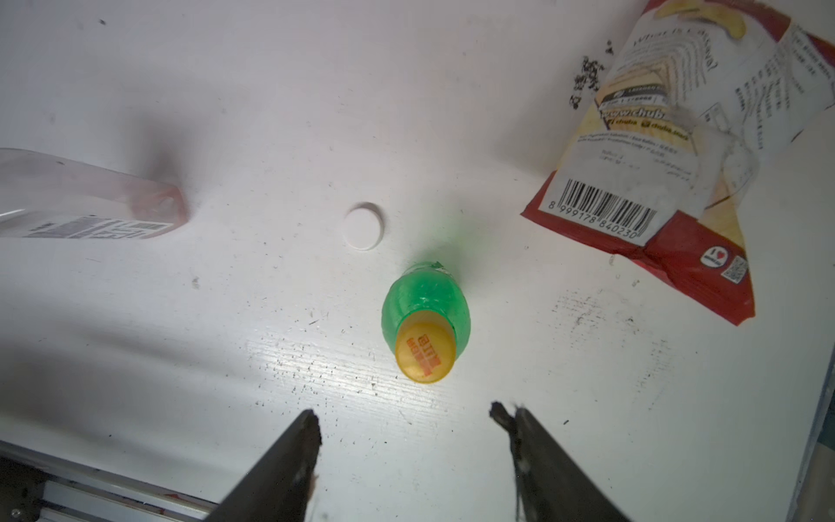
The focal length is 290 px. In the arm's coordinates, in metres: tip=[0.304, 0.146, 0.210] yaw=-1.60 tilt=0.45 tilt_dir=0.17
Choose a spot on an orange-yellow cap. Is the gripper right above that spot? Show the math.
Orange-yellow cap: pixel (424, 345)
Going straight down, the gripper lands at: (425, 371)
Error right in the picture ~ 0.000 m
Error up in the picture ~ 0.011 m
Picture right, in the arm's axes = (cos(yaw), sin(yaw)) = (cos(-1.60), sin(-1.60)) = (-0.029, -1.000)
Picture up, in the arm's axes = (-sin(yaw), cos(yaw)) = (1.000, -0.029)
Move = error right * picture right + error up * picture up = 0.000 * (-0.029, -1.000) + 0.011 * (1.000, -0.029) = (0.011, 0.000) m
Target = tip + move = (0.304, 0.146) + (0.011, 0.000) = (0.315, 0.146) m
Distance to move = sqrt(0.011**2 + 0.000**2) = 0.011 m
Lined up (within 0.02 m)? 0.011 < 0.02, so yes
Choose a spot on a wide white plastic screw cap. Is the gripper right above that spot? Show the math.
Wide white plastic screw cap: pixel (363, 223)
Going straight down, the gripper lands at: (425, 371)
Error right in the picture ~ -0.071 m
Error up in the picture ~ 0.076 m
Picture right, in the arm's axes = (cos(yaw), sin(yaw)) = (cos(-1.60), sin(-1.60)) = (-0.029, -1.000)
Picture up, in the arm's axes = (-sin(yaw), cos(yaw)) = (1.000, -0.029)
Move = error right * picture right + error up * picture up = -0.071 * (-0.029, -1.000) + 0.076 * (1.000, -0.029) = (0.078, 0.069) m
Target = tip + move = (0.304, 0.146) + (0.078, 0.069) = (0.382, 0.215) m
Distance to move = sqrt(0.078**2 + 0.069**2) = 0.104 m
Lined up (within 0.02 m)? 0.104 >= 0.02, so no
